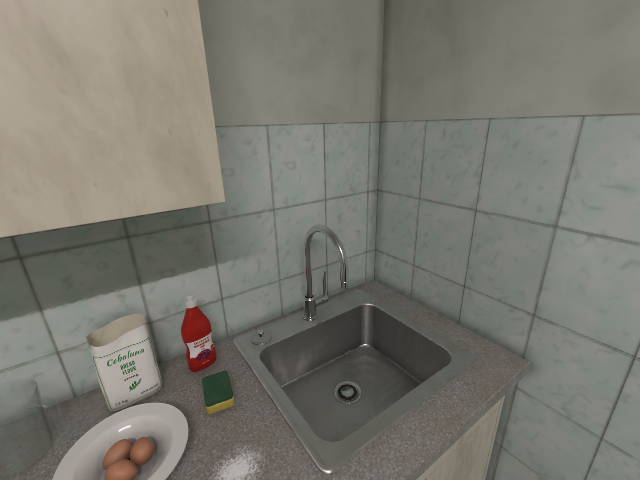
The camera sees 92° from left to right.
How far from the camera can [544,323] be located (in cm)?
81.7

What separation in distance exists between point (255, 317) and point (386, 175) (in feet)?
2.273

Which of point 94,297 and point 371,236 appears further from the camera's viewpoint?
point 371,236

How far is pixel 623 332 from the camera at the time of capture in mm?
686

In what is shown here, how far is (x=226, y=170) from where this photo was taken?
85.8 cm

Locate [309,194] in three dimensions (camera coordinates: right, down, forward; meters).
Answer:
(-0.035, -0.152, 1.037)

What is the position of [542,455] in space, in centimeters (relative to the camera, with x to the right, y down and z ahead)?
(64.6, 62.5, 90.1)

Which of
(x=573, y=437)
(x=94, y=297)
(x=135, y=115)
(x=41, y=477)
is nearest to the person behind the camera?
(x=135, y=115)

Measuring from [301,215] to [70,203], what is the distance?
2.233ft

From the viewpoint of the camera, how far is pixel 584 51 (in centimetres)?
63.8

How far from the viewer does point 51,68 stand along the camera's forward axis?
0.374 metres

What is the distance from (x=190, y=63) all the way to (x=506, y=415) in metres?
1.228

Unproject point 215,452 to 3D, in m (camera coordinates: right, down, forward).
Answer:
(-0.217, 0.442, 0.646)

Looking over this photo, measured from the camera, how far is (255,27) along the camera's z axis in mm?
802

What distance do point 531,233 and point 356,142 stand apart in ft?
1.979

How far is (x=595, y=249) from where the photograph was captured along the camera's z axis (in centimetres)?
69.5

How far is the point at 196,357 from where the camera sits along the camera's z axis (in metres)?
0.843

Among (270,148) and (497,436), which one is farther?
(497,436)

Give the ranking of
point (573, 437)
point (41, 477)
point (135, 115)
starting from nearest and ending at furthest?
point (135, 115)
point (41, 477)
point (573, 437)

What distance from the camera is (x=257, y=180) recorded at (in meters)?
0.918

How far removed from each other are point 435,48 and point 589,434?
3.635ft

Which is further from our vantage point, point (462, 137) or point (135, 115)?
point (462, 137)

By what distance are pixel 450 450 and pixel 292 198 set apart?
2.709 feet
